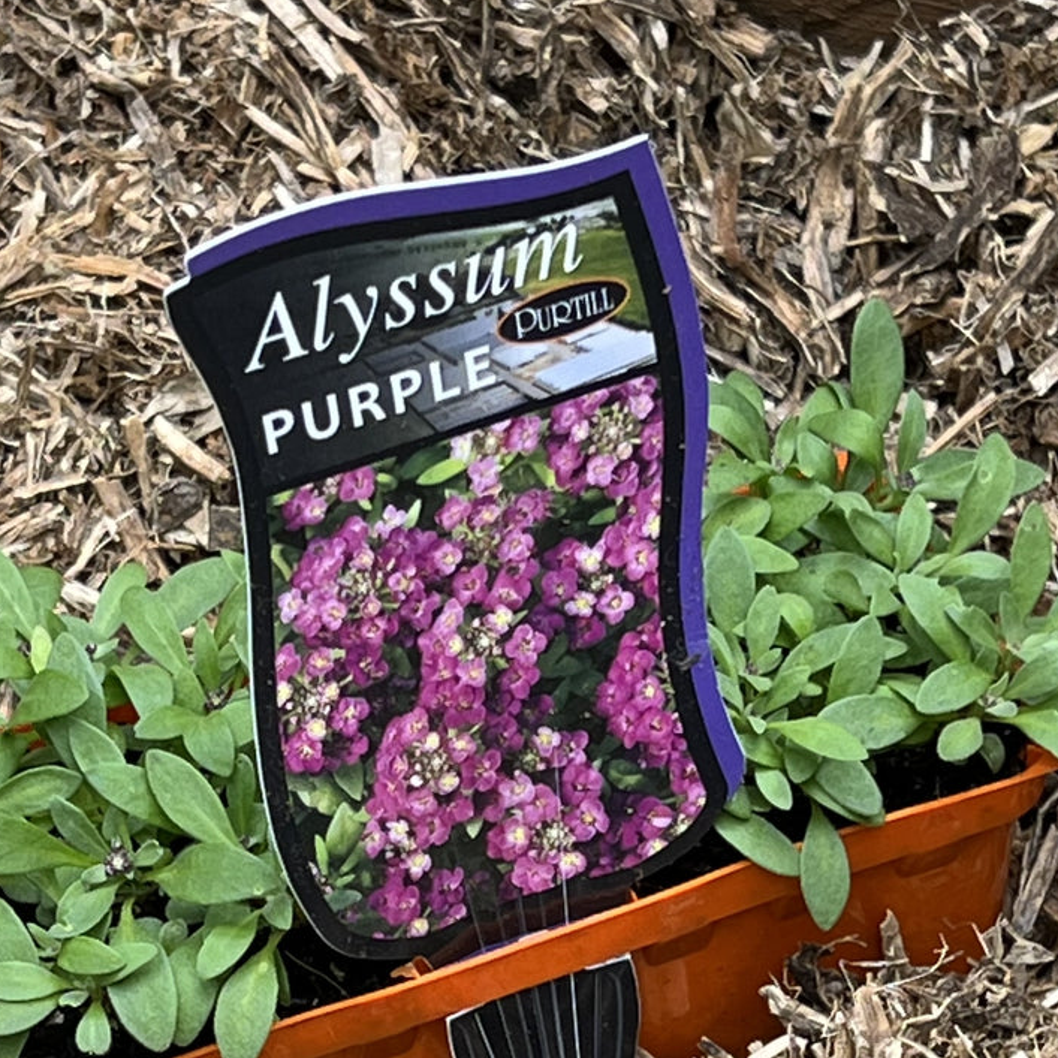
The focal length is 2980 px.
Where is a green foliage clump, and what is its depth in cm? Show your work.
Position in the image: (885, 611)
Endpoints: (837, 919), (861, 310)
Size in pixels = √((861 - 837)² + (919 - 310)²) = 609 px
True size ≈ 8.4 cm
Depth = focal length × true size / size in pixels = 2980 × 8.4 / 609 = 41.1 cm
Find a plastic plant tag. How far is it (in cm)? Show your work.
Position in the image: (472, 540)
Endpoints: (446, 186), (491, 940)
Size in pixels = √((491 - 446)² + (940 - 186)²) = 755 px
True size ≈ 9.3 cm
Depth = focal length × true size / size in pixels = 2980 × 9.3 / 755 = 36.7 cm
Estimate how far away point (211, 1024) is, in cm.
38.4
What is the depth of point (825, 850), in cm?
39.5
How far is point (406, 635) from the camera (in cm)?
37.1
